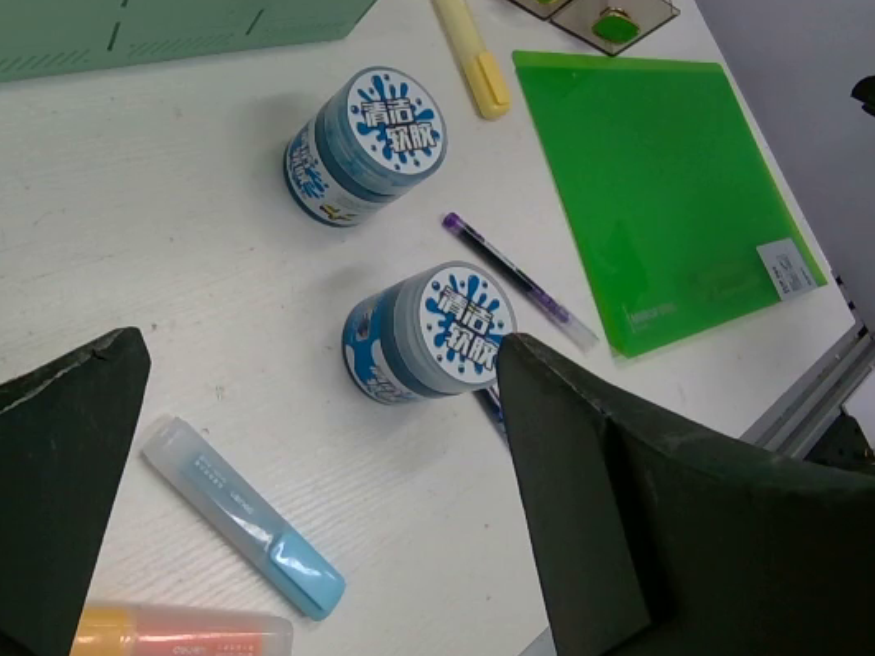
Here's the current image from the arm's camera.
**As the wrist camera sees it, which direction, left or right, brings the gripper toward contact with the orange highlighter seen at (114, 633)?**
left

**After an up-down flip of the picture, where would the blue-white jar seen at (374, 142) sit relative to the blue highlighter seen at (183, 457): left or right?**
right

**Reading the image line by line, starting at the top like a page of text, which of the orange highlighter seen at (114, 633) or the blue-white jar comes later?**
the orange highlighter

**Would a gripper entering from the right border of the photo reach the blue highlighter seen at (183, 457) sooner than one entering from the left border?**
no

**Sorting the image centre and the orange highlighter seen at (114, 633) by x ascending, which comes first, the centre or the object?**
the object

